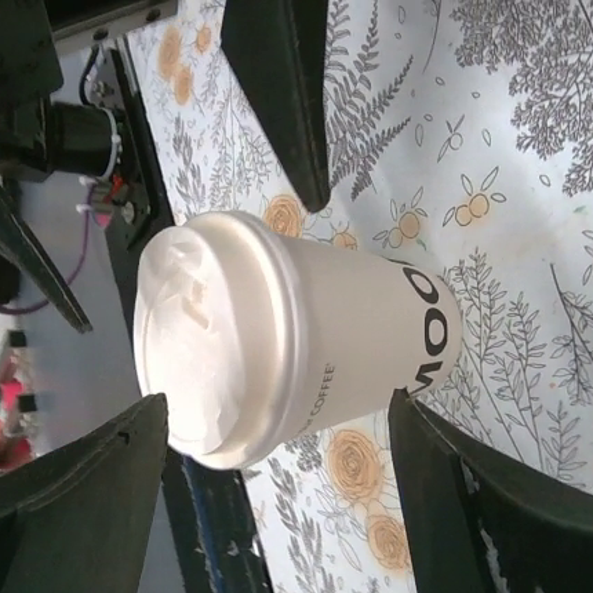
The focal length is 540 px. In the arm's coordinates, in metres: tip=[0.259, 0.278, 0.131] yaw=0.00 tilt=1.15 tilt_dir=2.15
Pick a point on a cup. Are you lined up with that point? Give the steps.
Cup: at (275, 338)
Going straight down, the gripper lands at: (498, 382)
Gap right in the image ≈ -0.007 m
Gap up in the image ≈ 0.019 m
Image right, in the arm's axes = (cos(yaw), sin(yaw)) = (cos(0.00), sin(0.00)) = (1.000, 0.000)
Image up, in the arm's axes = (-sin(yaw), cos(yaw)) = (0.000, 1.000)
Move = gap right × image right + gap up × image up = -0.007 × (1.000, 0.000) + 0.019 × (0.000, 1.000) = (-0.007, 0.019) m
Goal = tip + move = (0.259, 0.278) + (-0.007, 0.019) = (0.252, 0.297) m
Distance to move = √((-0.007)² + 0.019²) = 0.02025 m
Lined up (within 0.02 m)? 0.02025 ≥ 0.02, so no
